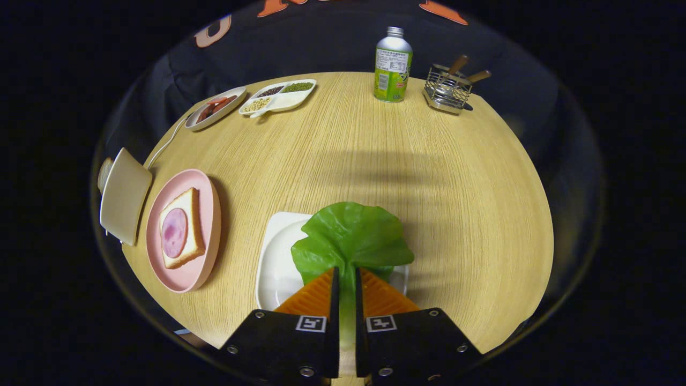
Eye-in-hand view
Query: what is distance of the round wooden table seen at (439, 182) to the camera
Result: 7.9 inches.
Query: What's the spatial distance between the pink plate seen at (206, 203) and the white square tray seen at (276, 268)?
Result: 5.7 inches.
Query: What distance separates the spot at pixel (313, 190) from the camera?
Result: 8.0 inches.
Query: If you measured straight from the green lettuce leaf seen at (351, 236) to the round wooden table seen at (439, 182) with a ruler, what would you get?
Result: 5.4 inches.
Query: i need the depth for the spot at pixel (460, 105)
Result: 9.4 inches.
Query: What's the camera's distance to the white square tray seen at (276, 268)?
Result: 6.2 inches.
